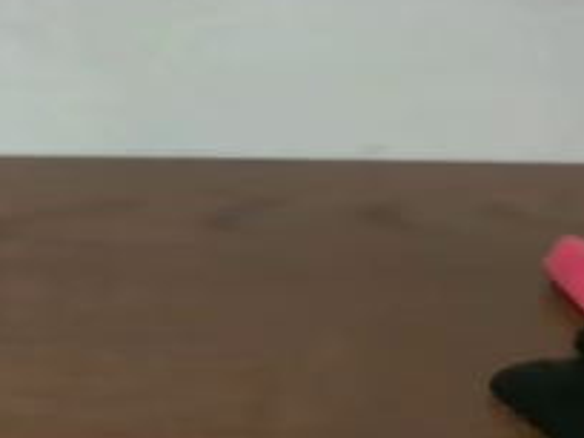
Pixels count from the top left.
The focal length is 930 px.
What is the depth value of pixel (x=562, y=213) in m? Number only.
0.565
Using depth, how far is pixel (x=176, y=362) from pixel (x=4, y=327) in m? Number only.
0.086
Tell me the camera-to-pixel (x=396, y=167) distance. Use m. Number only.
0.616
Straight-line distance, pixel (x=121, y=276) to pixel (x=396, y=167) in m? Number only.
0.219
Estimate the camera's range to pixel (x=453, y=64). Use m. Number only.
0.601
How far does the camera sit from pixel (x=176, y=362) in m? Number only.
0.410
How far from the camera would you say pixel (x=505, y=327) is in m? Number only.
0.448
